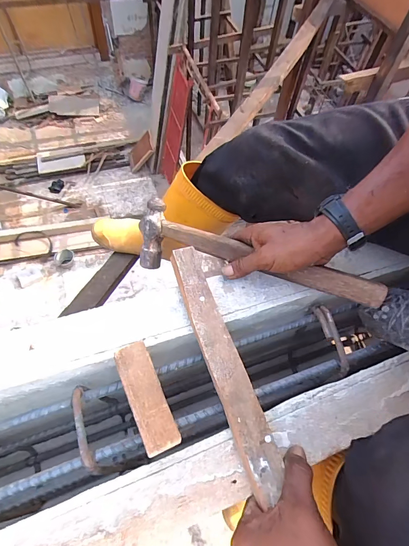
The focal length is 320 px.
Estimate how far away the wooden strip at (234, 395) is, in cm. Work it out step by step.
Edges: (187, 248), (276, 503)
Actual span across the view: about 29.1 cm
Span in pixels = sqrt((276 - 187)^2 + (503 - 248)^2) = 270 px
Distance from the camera = focal length * actual span / span in pixels = 320 * 29.1 / 270 = 34.5 cm
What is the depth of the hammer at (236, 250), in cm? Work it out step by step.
Edges: (142, 218), (379, 308)
Actual span across the view: about 32.6 cm
Span in pixels = sqrt((379 - 142)^2 + (308 - 218)^2) = 254 px
Distance from the camera = focal length * actual span / span in pixels = 320 * 32.6 / 254 = 41.1 cm
